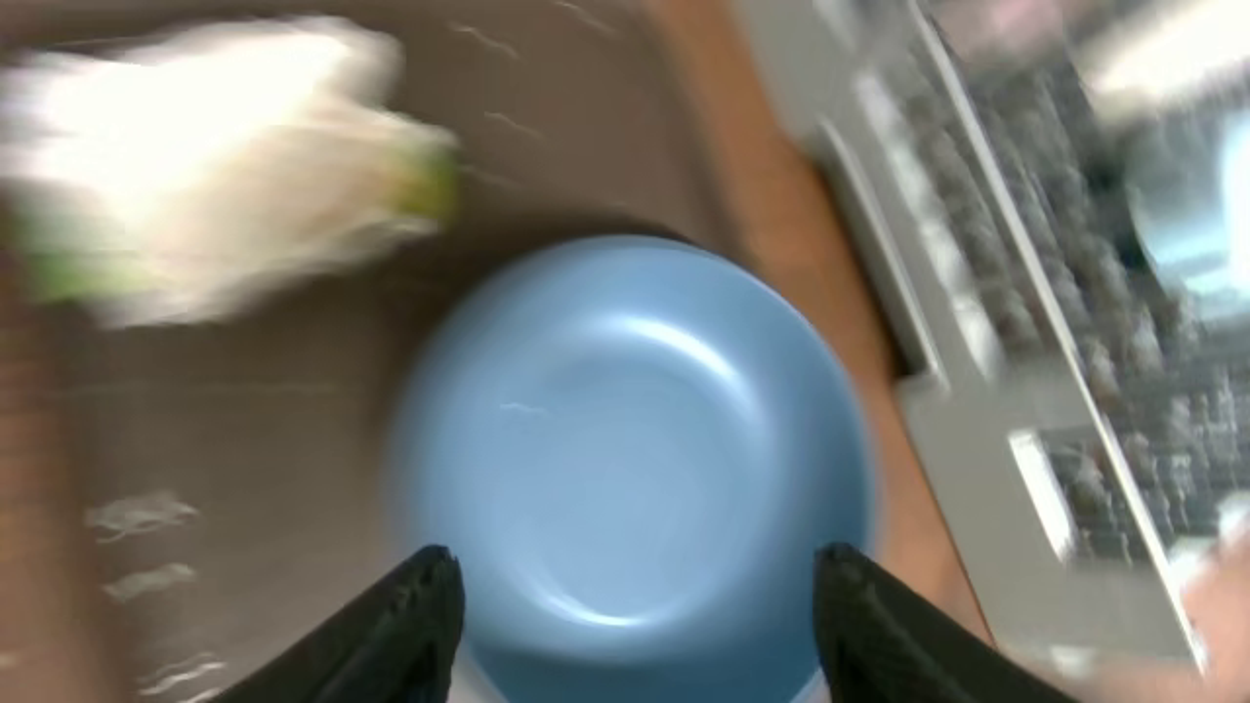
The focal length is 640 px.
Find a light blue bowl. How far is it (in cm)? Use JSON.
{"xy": [631, 465], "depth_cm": 29.1}
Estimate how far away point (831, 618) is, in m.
0.086
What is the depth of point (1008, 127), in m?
0.421
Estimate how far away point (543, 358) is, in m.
0.287
